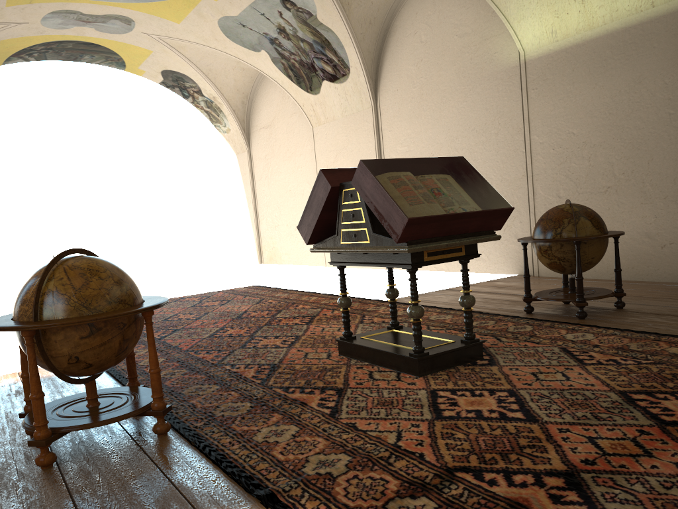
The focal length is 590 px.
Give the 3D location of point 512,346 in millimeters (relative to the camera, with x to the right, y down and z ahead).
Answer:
(1748, 814, 5928)

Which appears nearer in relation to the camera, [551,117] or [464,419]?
[464,419]

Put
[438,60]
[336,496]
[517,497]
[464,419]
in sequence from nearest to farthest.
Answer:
[517,497] < [336,496] < [464,419] < [438,60]

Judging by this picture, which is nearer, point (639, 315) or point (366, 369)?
point (366, 369)

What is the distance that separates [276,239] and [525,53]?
11734 millimetres

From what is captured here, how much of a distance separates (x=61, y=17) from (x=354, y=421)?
1583 centimetres

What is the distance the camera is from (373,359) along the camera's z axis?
573cm

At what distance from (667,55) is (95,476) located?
933 centimetres

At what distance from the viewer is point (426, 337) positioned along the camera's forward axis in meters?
5.92

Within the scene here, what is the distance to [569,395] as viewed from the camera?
14.3 feet

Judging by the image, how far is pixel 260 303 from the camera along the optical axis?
10.9 m

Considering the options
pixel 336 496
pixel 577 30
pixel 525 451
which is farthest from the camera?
pixel 577 30

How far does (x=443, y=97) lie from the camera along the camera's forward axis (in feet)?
42.3

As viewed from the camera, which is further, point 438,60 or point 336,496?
point 438,60

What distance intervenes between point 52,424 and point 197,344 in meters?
3.48

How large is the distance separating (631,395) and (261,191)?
18093 mm

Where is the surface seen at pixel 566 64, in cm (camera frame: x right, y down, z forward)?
(395, -350, 1019)

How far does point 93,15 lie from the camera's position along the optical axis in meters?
15.9

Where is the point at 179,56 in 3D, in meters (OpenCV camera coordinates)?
(-5.03, -6.61, 18.47)

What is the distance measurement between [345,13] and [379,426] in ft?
38.1

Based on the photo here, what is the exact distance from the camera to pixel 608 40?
950cm

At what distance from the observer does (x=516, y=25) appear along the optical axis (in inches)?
423

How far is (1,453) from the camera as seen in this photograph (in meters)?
4.32
